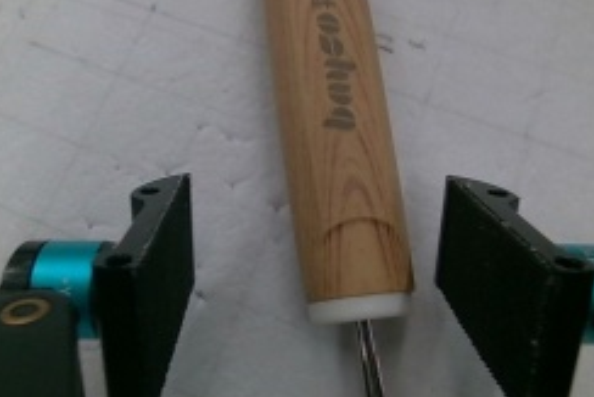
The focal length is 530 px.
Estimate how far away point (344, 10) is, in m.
0.110
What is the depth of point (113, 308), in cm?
6.4
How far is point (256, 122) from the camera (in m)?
0.124
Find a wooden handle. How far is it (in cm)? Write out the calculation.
Position in the image: (334, 122)
Opposite edges: (278, 113), (384, 98)
Size in pixels = sqrt((384 - 278)^2 + (113 - 98)^2) = 107 px
Real size ≈ 2.2 cm
Depth = focal length * real size / size in pixels = 530 * 2.2 / 107 = 10.9 cm
